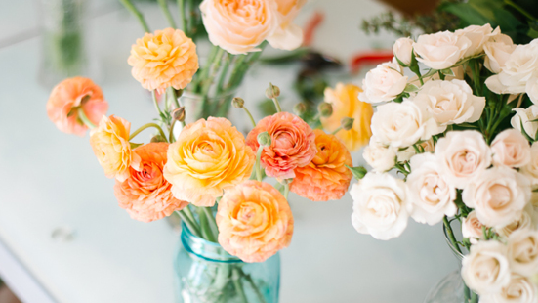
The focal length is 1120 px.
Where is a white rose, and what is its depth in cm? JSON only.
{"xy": [429, 191], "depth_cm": 84.2}
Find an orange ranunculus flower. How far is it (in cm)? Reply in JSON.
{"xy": [207, 161], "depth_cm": 86.7}
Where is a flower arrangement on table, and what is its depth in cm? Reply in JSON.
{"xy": [210, 195], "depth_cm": 89.3}
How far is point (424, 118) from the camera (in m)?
0.87
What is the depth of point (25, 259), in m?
1.25
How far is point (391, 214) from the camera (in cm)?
84.7
